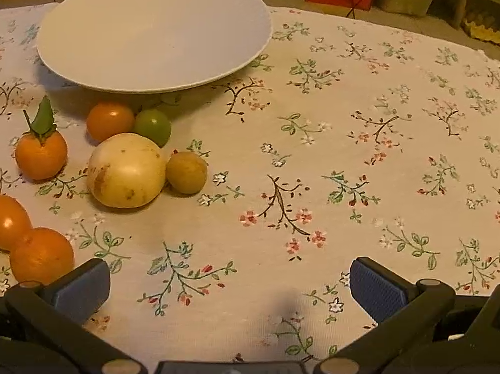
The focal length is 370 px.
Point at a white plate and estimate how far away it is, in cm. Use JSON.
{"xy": [148, 32], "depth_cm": 34.6}
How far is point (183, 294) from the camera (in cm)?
19.5
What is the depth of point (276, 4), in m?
1.065
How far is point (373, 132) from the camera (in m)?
0.283
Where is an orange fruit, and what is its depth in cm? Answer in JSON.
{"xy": [43, 256], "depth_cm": 17.8}
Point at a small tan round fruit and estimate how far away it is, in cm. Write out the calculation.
Position in the image: (187, 171)
Edge pixels: (186, 151), (186, 194)
Size in pixels = 194 - 151 = 43 px
True size ≈ 2.6 cm
Depth = focal length · true size / size in pixels = 370 · 2.6 / 43 = 22.4 cm
